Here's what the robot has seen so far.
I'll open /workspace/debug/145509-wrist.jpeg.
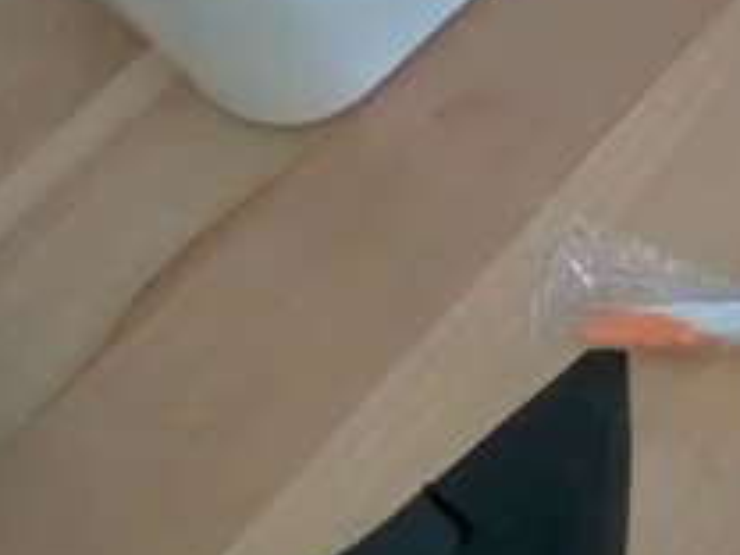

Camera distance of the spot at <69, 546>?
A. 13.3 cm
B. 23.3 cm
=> B
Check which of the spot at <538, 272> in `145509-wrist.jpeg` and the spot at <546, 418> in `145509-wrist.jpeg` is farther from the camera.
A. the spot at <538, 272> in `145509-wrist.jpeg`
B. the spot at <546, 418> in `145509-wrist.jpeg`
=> A
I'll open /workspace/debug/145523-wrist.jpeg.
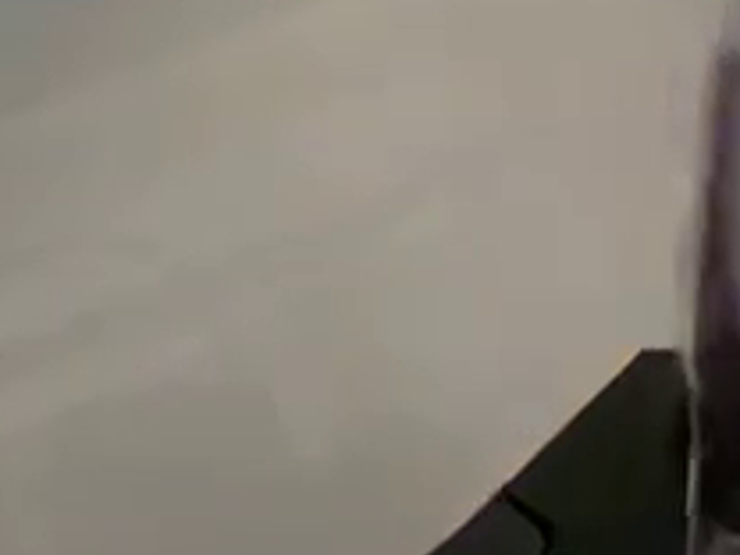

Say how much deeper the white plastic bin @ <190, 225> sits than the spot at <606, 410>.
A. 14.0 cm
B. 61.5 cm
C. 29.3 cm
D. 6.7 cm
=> D
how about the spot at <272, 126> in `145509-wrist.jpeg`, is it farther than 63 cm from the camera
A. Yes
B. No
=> B
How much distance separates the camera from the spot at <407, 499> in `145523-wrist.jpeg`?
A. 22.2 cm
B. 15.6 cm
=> B
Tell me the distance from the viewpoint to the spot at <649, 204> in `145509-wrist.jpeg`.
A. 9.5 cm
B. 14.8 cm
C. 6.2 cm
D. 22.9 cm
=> D
